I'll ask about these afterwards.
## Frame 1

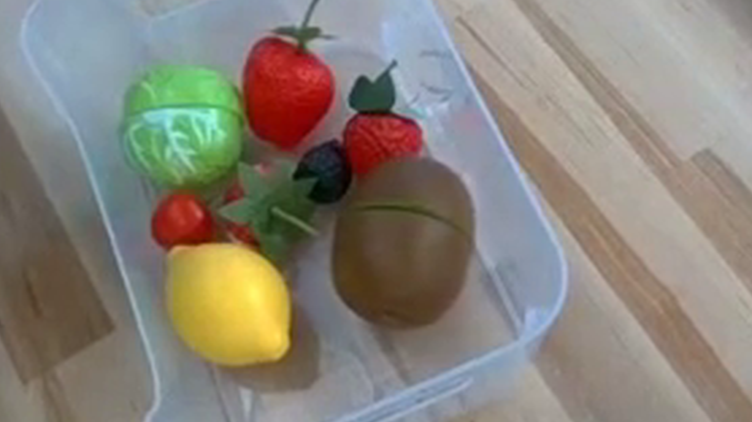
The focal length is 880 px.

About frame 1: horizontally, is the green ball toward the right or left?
left
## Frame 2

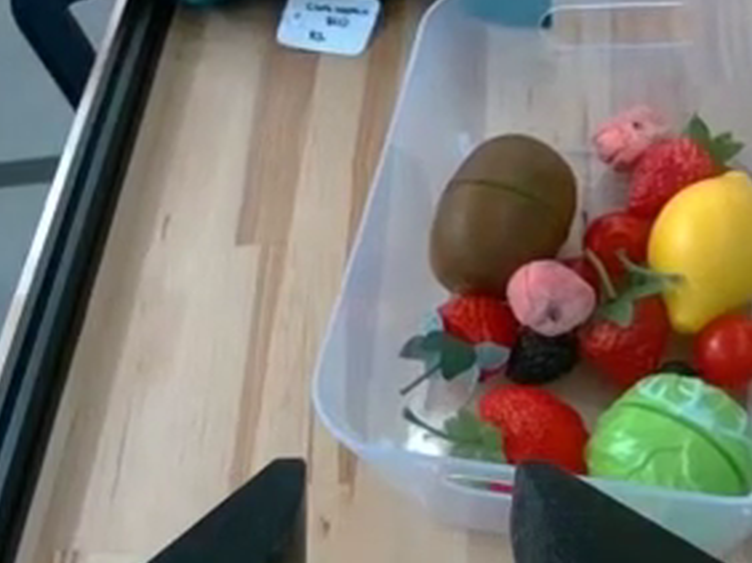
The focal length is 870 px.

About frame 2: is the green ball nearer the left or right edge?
right
